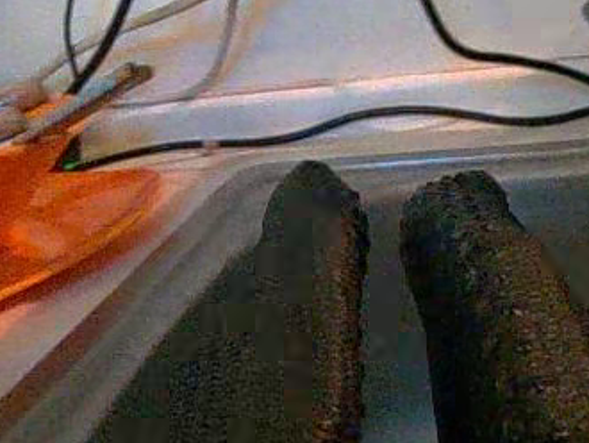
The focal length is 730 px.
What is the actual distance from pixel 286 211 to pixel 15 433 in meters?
0.17

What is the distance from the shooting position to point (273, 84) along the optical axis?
49.2cm

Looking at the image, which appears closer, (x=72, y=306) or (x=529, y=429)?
(x=529, y=429)

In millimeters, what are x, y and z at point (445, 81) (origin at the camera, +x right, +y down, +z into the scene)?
(97, -91, 453)

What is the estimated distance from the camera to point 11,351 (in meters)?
0.28

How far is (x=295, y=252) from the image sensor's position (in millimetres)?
77

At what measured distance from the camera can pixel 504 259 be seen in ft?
0.25

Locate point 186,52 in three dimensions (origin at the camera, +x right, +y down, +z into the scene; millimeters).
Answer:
(-75, -117, 493)

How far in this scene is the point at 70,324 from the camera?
0.953ft

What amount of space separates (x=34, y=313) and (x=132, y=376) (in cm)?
6.5

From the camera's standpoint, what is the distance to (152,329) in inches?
11.24

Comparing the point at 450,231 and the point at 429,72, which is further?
the point at 429,72

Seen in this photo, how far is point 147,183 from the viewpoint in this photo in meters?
0.39

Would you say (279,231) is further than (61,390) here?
No

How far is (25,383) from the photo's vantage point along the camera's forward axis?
0.25m

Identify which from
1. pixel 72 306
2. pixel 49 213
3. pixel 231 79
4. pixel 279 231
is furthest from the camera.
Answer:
pixel 231 79

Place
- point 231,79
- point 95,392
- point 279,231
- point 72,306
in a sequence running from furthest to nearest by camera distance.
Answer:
point 231,79, point 72,306, point 95,392, point 279,231

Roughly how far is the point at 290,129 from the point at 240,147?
0.119ft

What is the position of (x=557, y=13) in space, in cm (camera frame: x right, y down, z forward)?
(16.4, -12.9, 42.8)

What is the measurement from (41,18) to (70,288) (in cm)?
26.3

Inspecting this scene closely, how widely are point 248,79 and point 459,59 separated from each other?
0.14 meters

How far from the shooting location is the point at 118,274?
1.085 ft

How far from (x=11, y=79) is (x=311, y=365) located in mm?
521
